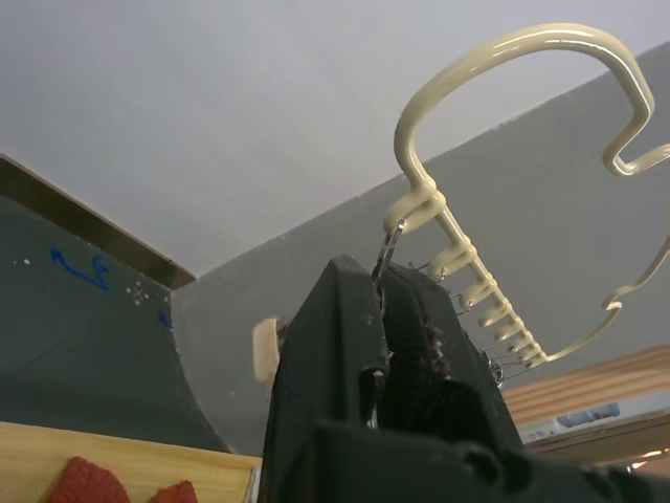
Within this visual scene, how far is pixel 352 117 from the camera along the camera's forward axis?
770mm

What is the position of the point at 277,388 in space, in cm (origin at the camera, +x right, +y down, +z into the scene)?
(-1.0, 2.5, 7.5)

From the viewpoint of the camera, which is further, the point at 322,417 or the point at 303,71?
the point at 303,71

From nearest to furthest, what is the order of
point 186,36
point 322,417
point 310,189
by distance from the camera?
point 322,417 → point 186,36 → point 310,189

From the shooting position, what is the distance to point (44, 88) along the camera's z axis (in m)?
0.64

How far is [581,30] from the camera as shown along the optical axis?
0.09 meters

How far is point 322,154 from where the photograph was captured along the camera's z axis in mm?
821

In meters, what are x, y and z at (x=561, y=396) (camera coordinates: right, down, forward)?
(0.335, 0.215, 0.601)

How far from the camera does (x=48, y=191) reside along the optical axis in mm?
781

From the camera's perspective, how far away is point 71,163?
2.434 ft

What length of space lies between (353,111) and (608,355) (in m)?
0.57

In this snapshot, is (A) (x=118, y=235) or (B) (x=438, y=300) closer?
(B) (x=438, y=300)

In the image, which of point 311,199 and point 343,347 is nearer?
point 343,347

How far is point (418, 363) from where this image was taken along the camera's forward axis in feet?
0.22

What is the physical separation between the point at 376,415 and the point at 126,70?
734 millimetres

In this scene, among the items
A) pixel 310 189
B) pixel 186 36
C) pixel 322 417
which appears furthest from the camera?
pixel 310 189

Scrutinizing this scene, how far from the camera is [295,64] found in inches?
26.73

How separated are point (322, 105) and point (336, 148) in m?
0.10

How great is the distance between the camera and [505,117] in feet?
2.66

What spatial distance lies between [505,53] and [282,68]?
2.190ft

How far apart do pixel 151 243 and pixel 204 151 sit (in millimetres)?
289

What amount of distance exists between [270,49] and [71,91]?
0.32 metres

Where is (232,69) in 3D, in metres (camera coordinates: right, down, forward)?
(-0.167, -0.295, 0.669)
